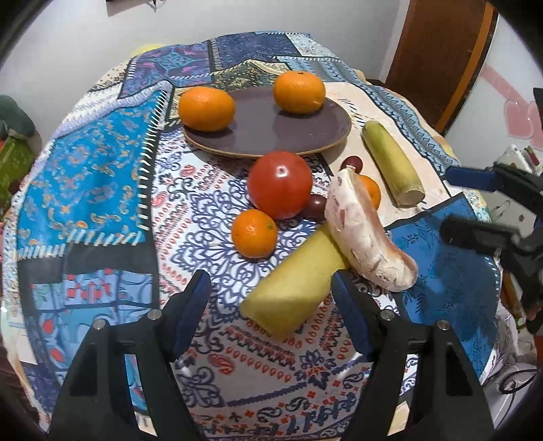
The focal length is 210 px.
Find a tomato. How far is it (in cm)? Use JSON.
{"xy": [280, 181], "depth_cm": 13.3}
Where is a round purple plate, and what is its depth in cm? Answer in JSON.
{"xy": [261, 129], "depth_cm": 22.1}
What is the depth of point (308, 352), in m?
0.111
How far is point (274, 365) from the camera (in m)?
0.107
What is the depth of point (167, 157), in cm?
18.7
